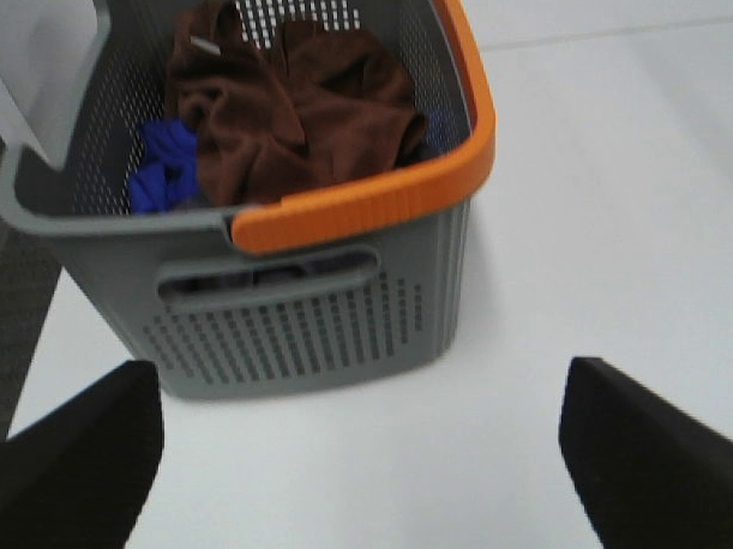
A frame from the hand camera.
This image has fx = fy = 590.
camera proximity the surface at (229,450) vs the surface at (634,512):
The surface at (634,512)
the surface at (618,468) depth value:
10.1 cm
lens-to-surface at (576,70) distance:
66.0 cm
